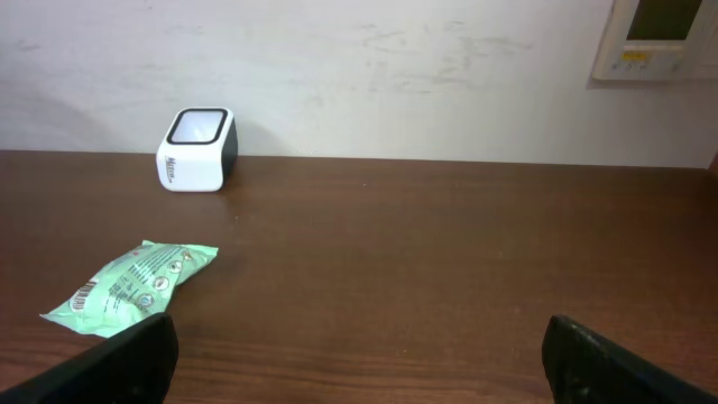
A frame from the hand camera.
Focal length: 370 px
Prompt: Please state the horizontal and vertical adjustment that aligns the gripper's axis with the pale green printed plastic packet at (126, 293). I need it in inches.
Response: Left: 6.7 inches, down: 4.0 inches

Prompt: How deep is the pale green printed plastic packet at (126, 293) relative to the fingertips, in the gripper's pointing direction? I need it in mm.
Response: 142 millimetres

